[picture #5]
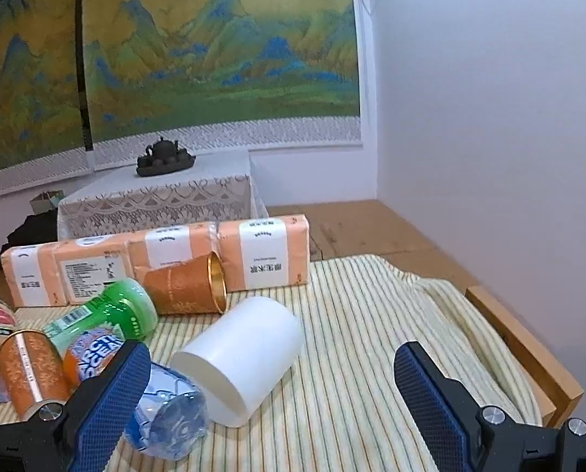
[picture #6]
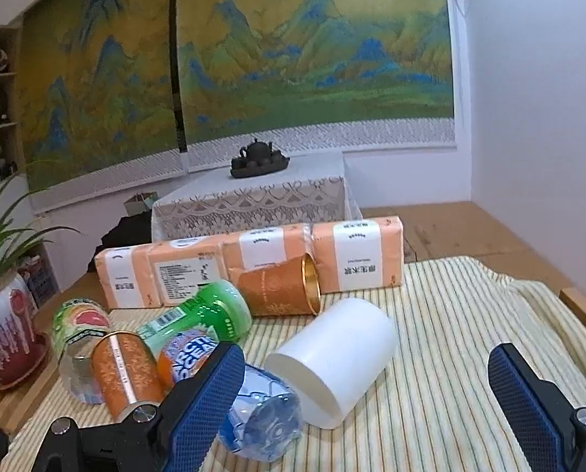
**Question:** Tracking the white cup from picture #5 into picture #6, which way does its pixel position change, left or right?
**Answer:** right

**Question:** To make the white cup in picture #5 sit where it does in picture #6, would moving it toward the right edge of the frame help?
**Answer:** yes

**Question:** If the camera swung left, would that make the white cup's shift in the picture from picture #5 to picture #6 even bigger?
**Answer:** yes

